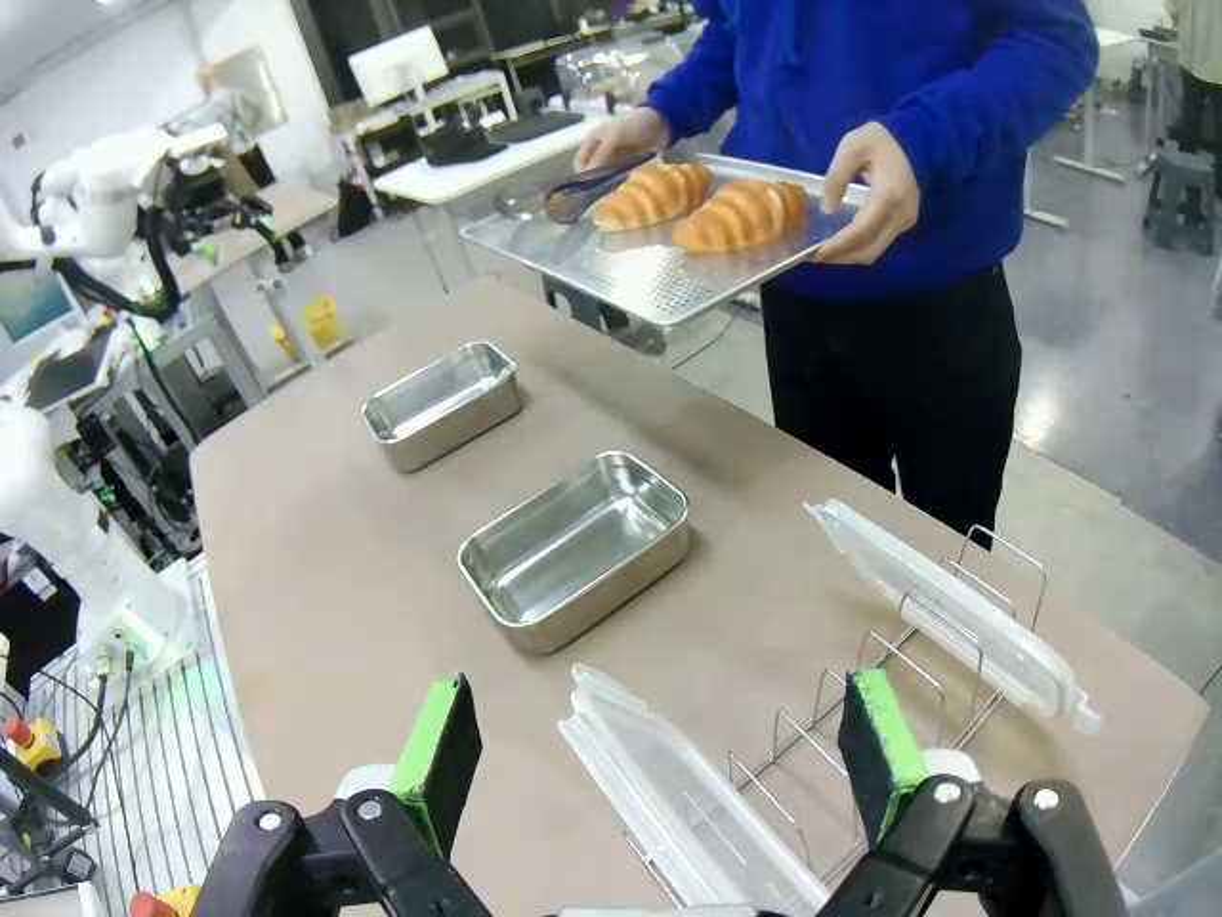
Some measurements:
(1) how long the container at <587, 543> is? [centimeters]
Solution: 19.3
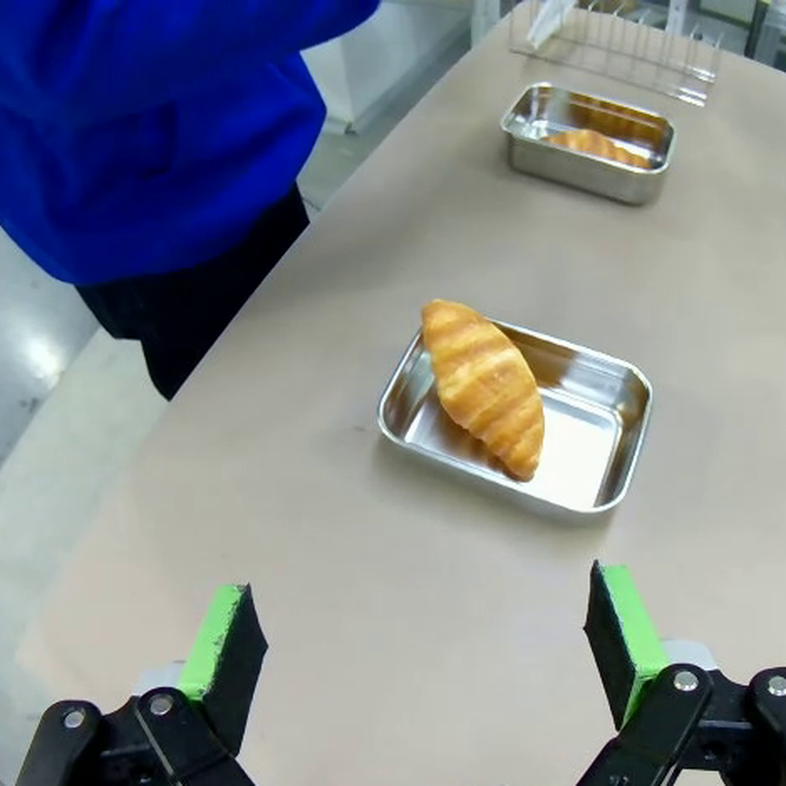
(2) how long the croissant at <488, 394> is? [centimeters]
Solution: 12.6
